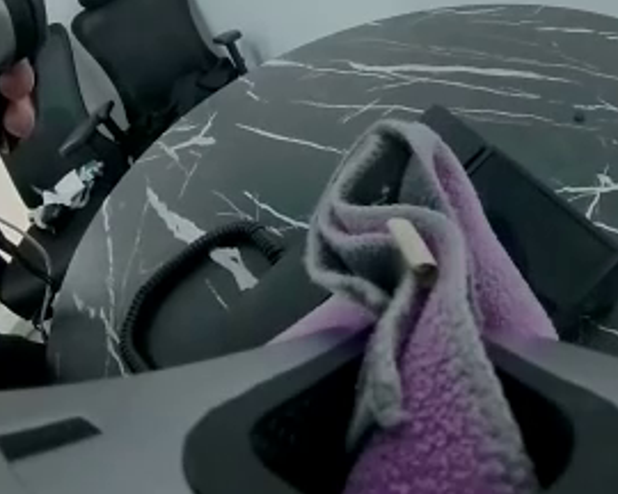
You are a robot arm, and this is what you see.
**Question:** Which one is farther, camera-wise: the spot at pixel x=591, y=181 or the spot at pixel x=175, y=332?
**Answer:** the spot at pixel x=175, y=332

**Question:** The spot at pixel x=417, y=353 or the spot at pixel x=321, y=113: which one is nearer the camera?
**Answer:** the spot at pixel x=417, y=353

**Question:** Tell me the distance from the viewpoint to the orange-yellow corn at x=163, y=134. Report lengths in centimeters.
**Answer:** not in this picture

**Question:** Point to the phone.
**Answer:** x=543, y=227

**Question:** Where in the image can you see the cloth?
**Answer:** x=447, y=442

